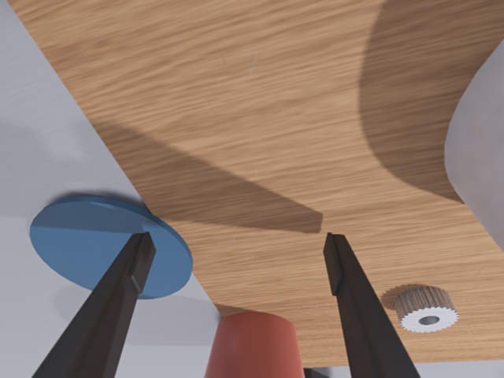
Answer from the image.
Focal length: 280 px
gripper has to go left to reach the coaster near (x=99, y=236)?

Yes

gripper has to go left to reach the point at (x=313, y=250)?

No

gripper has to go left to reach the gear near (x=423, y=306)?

No

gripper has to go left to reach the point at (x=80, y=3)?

Yes

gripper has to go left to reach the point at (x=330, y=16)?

No

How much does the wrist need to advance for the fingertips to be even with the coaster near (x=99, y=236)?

0.010 m ahead.

